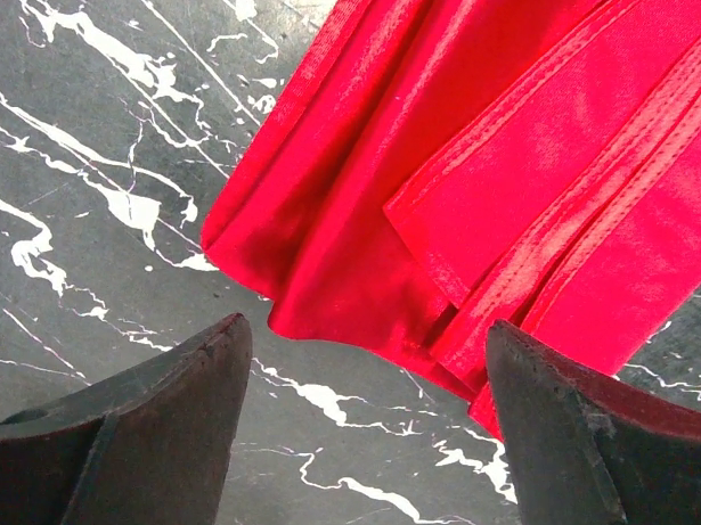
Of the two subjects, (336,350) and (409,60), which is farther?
(336,350)

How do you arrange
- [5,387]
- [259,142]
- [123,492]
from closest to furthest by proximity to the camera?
[123,492] → [259,142] → [5,387]

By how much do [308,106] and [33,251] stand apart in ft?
0.378

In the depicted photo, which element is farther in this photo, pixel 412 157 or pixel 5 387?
pixel 5 387

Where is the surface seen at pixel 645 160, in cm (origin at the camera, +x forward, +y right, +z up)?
(17.2, 10.7, 3.7)

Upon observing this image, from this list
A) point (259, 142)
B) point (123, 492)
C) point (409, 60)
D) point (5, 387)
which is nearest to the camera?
point (123, 492)

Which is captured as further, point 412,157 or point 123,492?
point 412,157

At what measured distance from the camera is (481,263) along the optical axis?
18.9cm

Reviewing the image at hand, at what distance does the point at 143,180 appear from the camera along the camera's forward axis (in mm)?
178

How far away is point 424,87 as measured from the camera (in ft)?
0.498

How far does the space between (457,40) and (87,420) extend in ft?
0.451

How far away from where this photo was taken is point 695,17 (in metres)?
0.162

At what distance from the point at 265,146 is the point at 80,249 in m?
0.080

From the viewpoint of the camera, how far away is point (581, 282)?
18.5 centimetres

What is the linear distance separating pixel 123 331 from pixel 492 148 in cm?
15.9

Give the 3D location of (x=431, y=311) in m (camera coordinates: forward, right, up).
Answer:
(0.195, 0.032, -0.020)

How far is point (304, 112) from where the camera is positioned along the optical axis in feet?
0.544

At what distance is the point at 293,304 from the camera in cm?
17.3

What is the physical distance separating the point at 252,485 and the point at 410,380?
9.1 cm

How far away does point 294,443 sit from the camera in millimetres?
224

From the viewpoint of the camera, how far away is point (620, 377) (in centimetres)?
22.0

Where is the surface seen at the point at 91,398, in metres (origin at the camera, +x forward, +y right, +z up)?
(0.086, -0.045, -0.023)

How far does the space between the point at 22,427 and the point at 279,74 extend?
0.133 m
